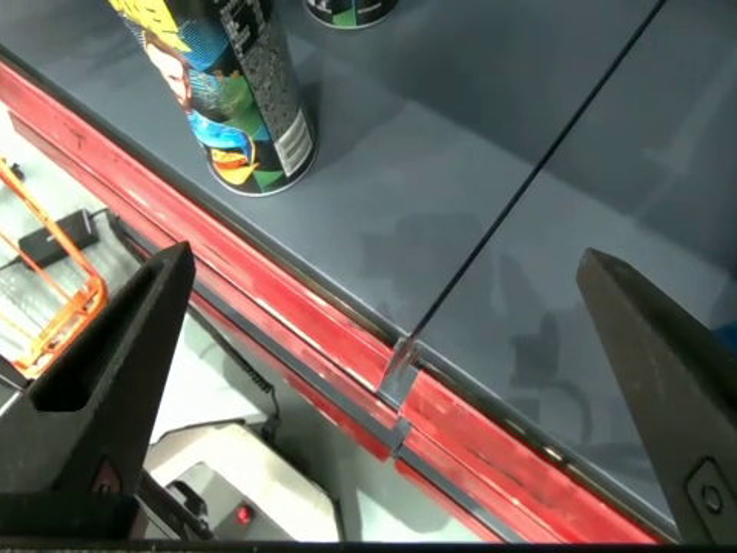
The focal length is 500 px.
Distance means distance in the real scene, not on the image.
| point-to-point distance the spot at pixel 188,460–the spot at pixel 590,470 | 0.915 m |
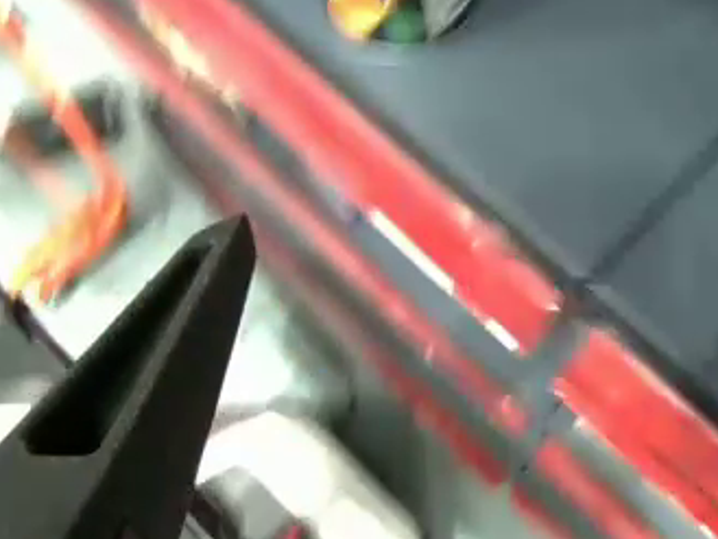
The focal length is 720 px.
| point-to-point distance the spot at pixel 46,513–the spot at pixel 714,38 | 0.286 m |
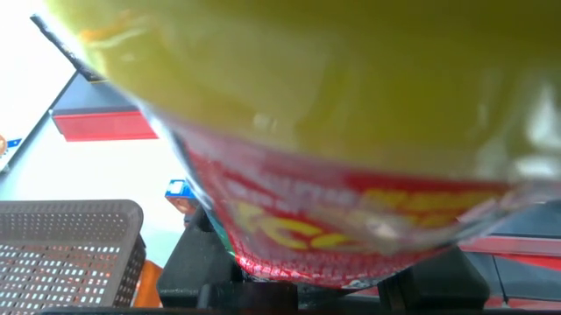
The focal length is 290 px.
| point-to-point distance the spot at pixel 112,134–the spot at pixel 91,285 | 0.204 m |
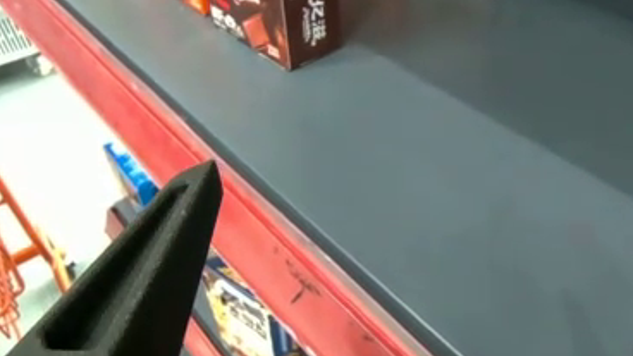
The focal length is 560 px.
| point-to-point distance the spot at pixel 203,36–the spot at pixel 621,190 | 0.286 m |
